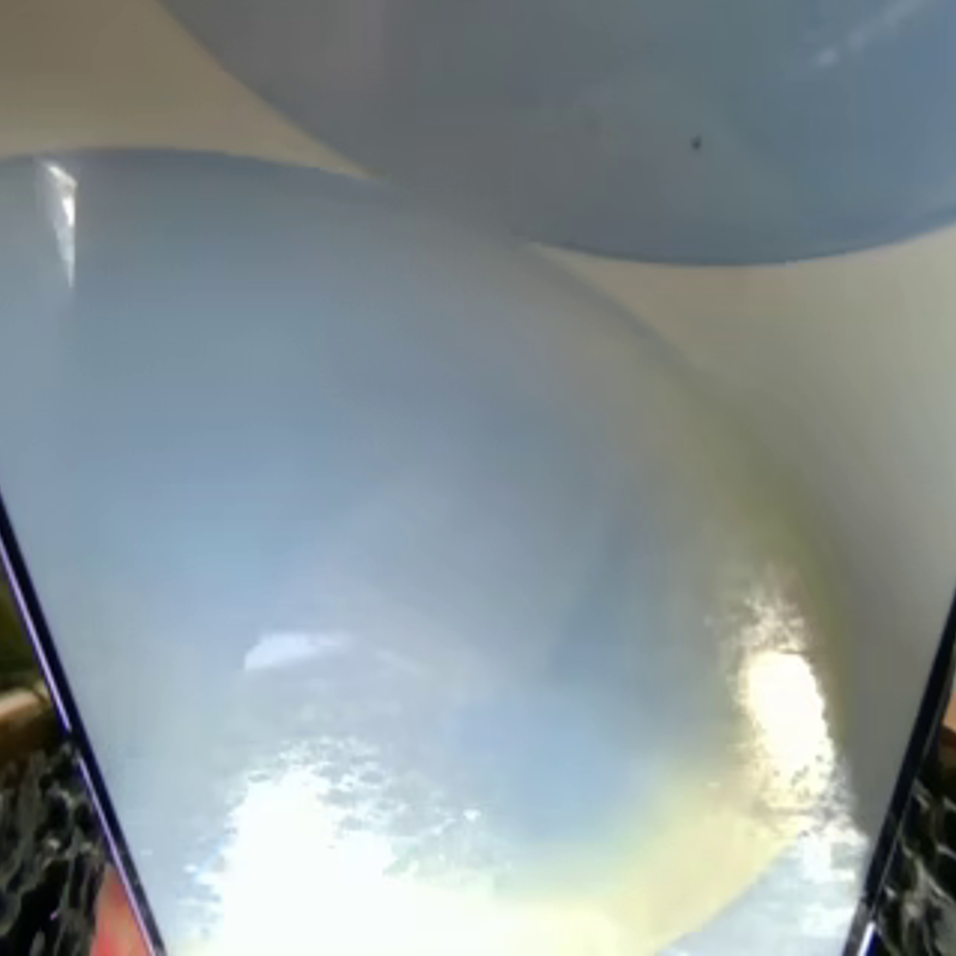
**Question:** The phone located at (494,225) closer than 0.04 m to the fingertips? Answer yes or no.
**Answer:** No.

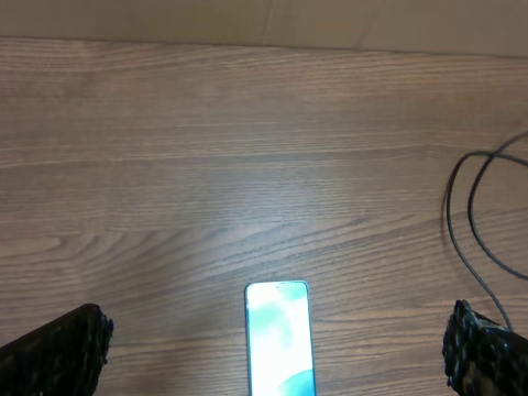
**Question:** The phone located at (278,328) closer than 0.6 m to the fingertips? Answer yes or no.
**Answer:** Yes.

